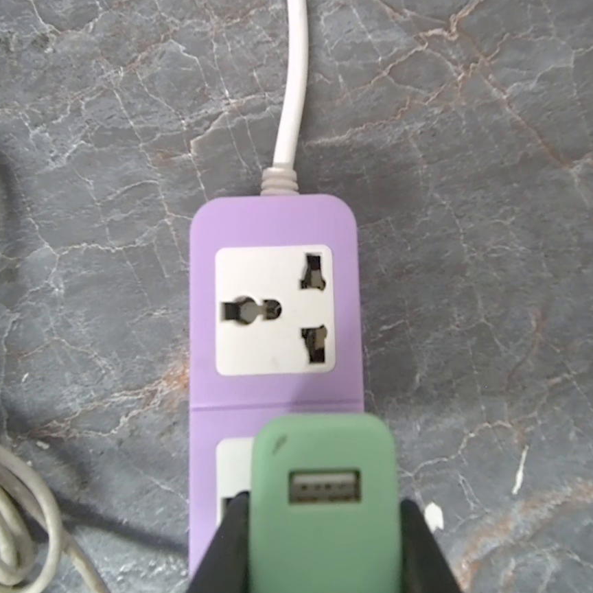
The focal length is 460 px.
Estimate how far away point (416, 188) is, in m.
0.167
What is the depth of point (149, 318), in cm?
16.1
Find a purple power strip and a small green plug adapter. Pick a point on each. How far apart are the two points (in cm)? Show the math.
Purple power strip: at (230, 403), depth ≈ 12.2 cm
Small green plug adapter: at (322, 521), depth ≈ 7.9 cm
Offset in the image plane ≈ 2.6 cm
Depth offset = 12.2 - 7.9 = 4.3 cm
Total distance = √(offset in the image plane² + depth offset²) = √(2.6² + 4.3²) = 5.0 cm
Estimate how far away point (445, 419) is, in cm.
15.8
